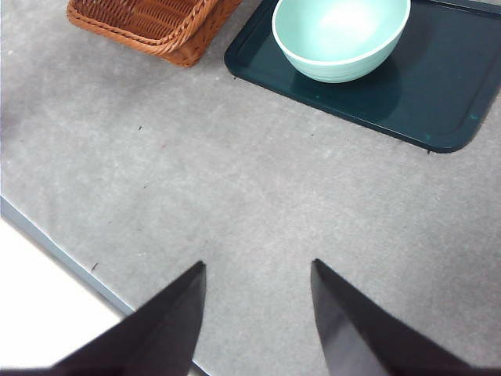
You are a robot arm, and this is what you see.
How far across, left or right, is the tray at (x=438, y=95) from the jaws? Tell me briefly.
16.4 centimetres to the right, approximately.
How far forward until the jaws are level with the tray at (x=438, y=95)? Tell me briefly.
It's 22.4 centimetres.
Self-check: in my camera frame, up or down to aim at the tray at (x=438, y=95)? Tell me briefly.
Up, in its own frame.
